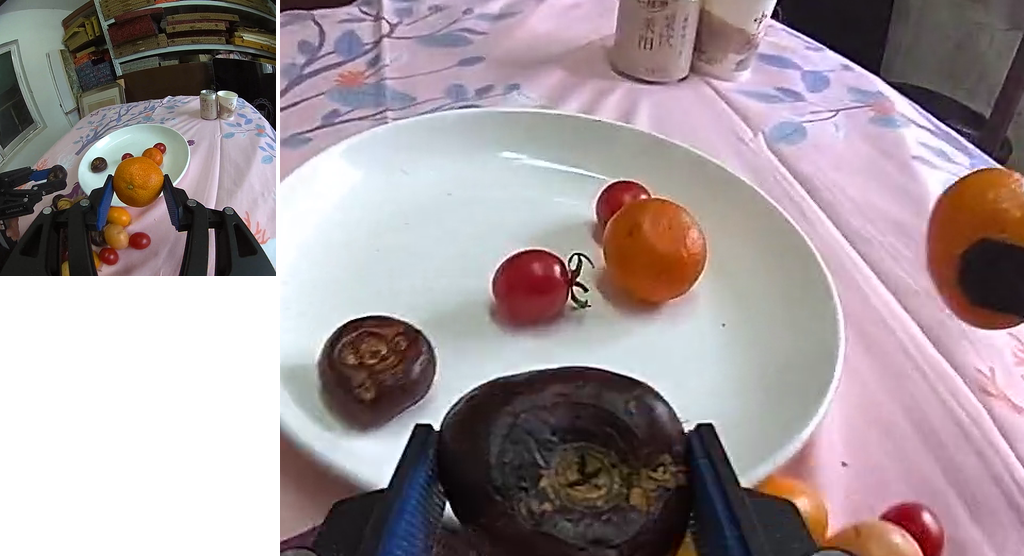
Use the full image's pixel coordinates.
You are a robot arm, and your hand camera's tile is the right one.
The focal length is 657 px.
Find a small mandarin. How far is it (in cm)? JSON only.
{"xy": [654, 252], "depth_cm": 27.3}
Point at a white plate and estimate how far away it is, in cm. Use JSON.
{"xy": [400, 220], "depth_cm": 31.8}
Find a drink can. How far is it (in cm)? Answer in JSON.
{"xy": [655, 20], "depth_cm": 47.1}
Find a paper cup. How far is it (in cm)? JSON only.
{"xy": [736, 20], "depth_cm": 48.4}
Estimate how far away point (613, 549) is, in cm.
9.9
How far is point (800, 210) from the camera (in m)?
0.375
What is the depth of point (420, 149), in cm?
34.2
